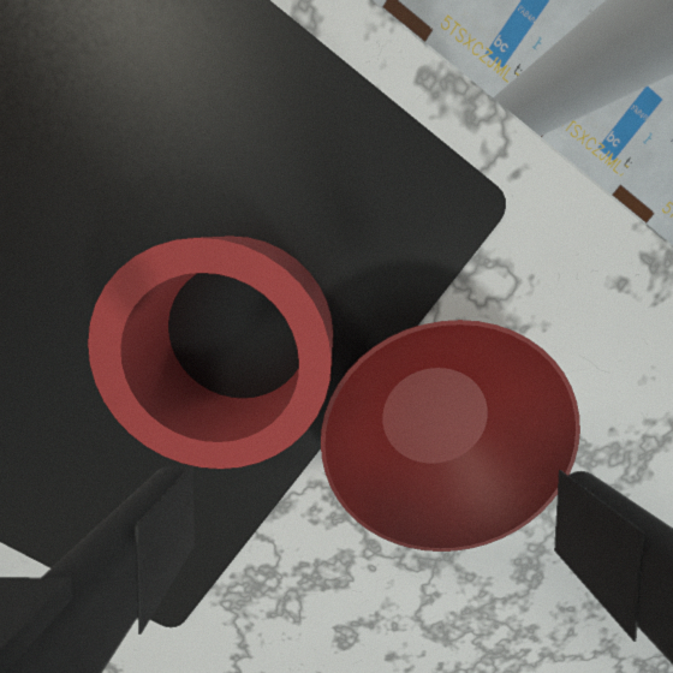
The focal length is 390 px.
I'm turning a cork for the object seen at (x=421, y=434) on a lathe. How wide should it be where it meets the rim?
12.0 centimetres.
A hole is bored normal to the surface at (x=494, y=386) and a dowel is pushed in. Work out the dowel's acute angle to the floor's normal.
41°.
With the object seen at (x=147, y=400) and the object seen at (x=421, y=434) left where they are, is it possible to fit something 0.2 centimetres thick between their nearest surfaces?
Yes.
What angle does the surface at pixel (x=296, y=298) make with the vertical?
90°.
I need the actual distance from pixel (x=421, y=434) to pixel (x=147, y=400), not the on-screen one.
14.3 centimetres.
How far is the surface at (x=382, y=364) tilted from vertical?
46°.
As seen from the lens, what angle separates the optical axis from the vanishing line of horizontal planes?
75°.
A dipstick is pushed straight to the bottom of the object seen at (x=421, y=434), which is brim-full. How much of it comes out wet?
3.0 centimetres.
